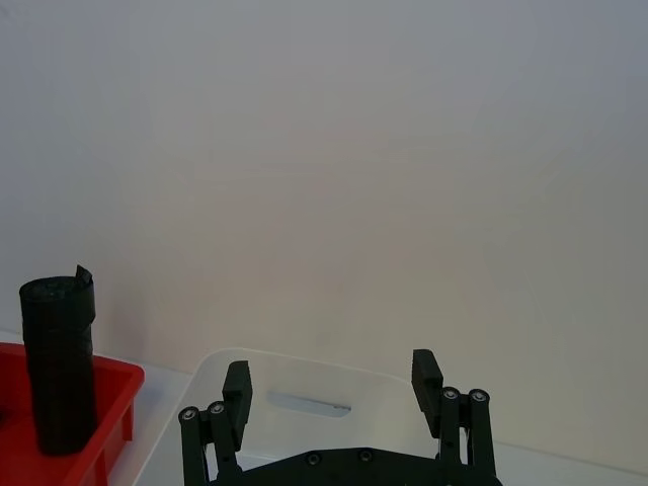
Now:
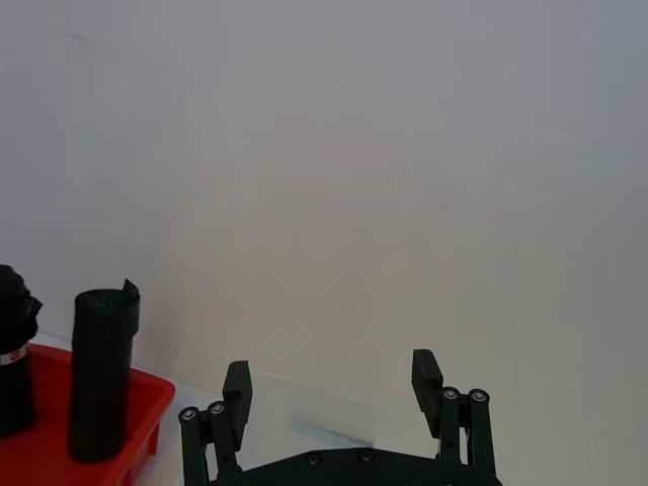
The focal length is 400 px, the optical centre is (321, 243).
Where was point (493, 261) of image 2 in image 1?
[455, 217]
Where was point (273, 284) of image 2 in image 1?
[237, 257]
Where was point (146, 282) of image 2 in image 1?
[104, 267]
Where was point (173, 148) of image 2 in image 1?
[115, 122]
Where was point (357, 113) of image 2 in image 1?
[307, 72]
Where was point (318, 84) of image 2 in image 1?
[262, 42]
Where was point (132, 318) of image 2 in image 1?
[87, 304]
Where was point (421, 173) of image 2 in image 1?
[377, 131]
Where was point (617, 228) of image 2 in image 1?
[572, 174]
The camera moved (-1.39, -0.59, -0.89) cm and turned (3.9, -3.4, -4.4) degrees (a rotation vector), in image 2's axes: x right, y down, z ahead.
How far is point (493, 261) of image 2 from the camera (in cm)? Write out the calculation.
Same point in image 1: (455, 217)
Lens distortion: small
With the camera's turn undone = (455, 217) rotated by (-3.9, 3.4, 4.4) degrees = (482, 255)
Disparity in x = 482 - 493 = -11 px
Pixels from centre = 482 - 321 = 161 px
Depth = (focal length * move right - pixels from centre * move ahead) / disparity = (400 * (-1.39) - 161 * (-0.89)) / (-11) = (-556 - (-143.29)) / (-11) = -412.71 / (-11) = 37.5 cm
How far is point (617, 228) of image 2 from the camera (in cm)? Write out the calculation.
Same point in image 1: (572, 174)
Lens distortion: small
With the camera's turn undone = (572, 174) rotated by (-3.9, 3.4, 4.4) degrees = (608, 220)
Disparity in x = 608 - 617 = -9 px, too small to triangulate
Depth ~ 33.6 cm
